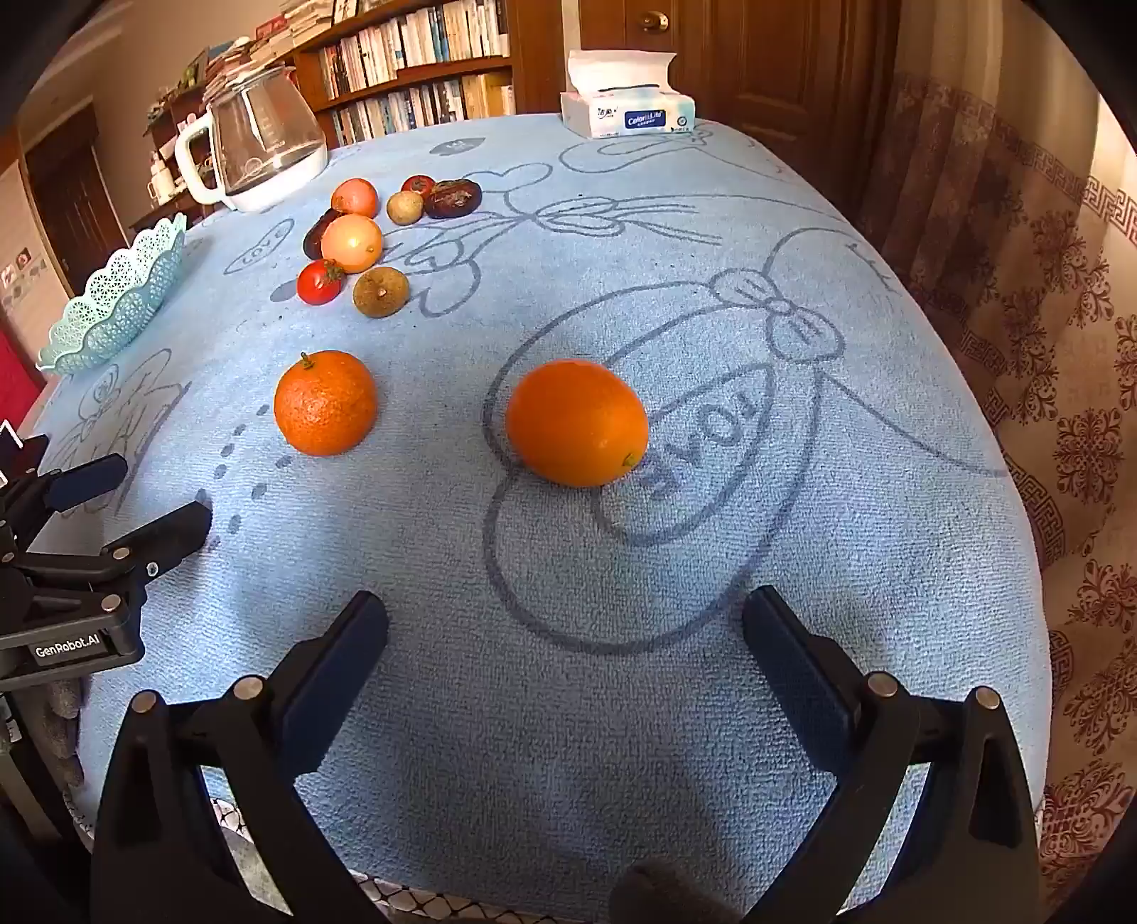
Operator: Can the hand, opened 70 mm, get around the orange located at (574, 421)?
Robot: Yes
Operator: How far into the scene is the orange located at (574, 421), counting from the camera, in mm? Answer in a sentence.
Robot: The orange located at (574, 421) has a depth from the camera of 114 mm.
